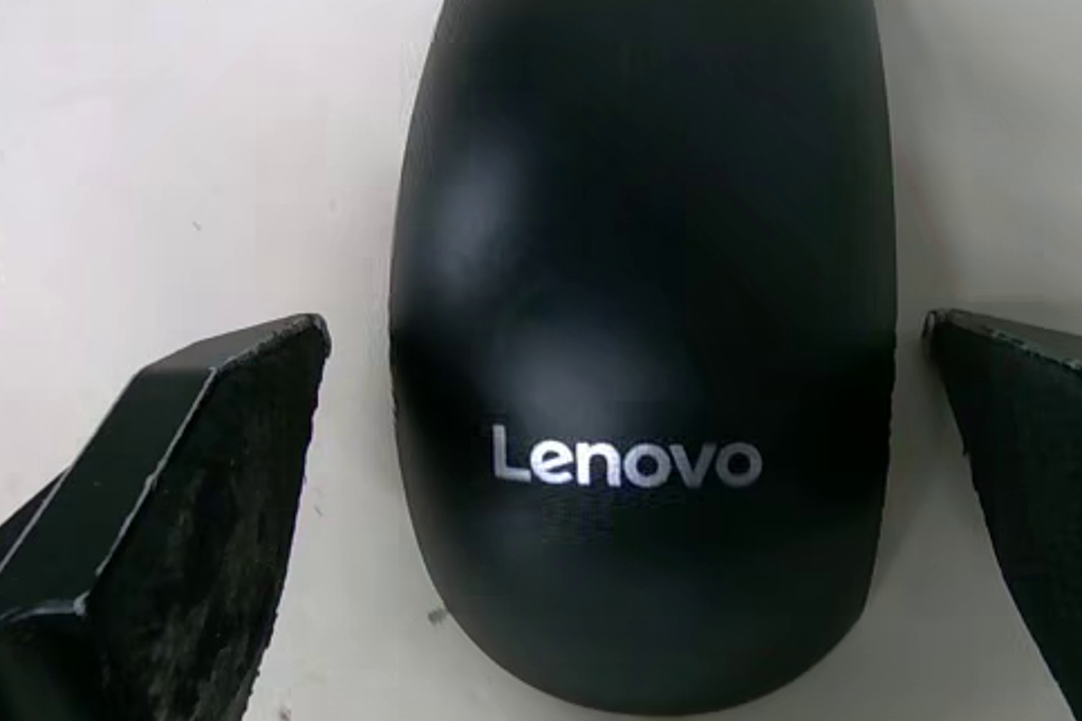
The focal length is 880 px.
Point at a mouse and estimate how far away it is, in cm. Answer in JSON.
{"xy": [644, 292], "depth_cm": 8.5}
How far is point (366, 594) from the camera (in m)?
0.103
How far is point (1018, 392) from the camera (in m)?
0.083
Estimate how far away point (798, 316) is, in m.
0.083
